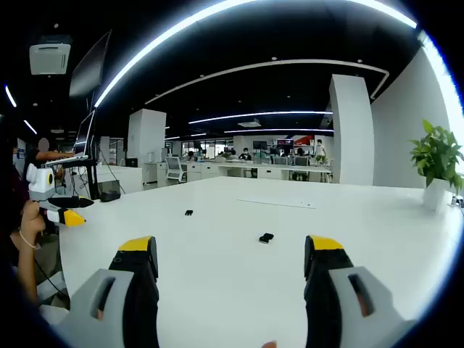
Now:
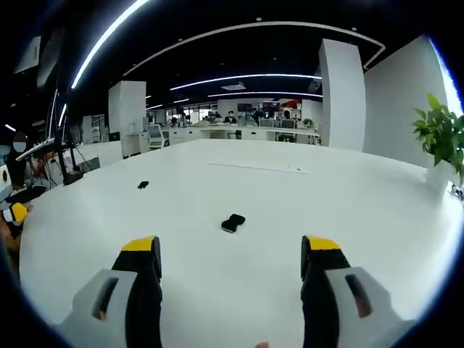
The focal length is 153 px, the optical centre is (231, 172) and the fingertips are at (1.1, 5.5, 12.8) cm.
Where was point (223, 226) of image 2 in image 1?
[260, 239]
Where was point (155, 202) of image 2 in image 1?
[203, 226]
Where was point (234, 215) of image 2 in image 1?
[266, 234]
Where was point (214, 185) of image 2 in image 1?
[246, 215]
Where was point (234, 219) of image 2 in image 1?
[266, 236]
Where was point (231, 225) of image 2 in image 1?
[265, 239]
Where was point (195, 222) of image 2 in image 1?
[238, 238]
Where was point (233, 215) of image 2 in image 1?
[265, 234]
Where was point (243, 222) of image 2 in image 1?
[272, 237]
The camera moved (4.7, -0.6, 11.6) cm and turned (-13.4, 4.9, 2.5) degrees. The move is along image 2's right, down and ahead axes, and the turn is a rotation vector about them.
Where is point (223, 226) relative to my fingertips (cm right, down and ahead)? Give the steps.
Same point in image 1: (260, 239)
Lens distortion: too large to triangulate
Depth by eye ≈ 19.0 cm
Right of the camera ≈ -1.1 cm
Down from the camera ≈ 7.1 cm
Offset = (right, down, depth) − fingertips = (-1.1, 7.1, 19.0) − (1.1, 5.5, 12.8) = (-2.2, 1.6, 6.2) cm
Between the fingers? no
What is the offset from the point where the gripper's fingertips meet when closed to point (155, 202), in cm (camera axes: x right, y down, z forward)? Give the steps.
Same point in image 1: (203, 226)
Lens distortion: too large to triangulate
Depth by eye ≈ 25.4 cm
Right of the camera ≈ -14.1 cm
Down from the camera ≈ 5.6 cm
Offset = (right, down, depth) − fingertips = (-14.1, 5.6, 25.4) − (1.1, 5.5, 12.8) = (-15.2, 0.1, 12.6) cm
Between the fingers? no
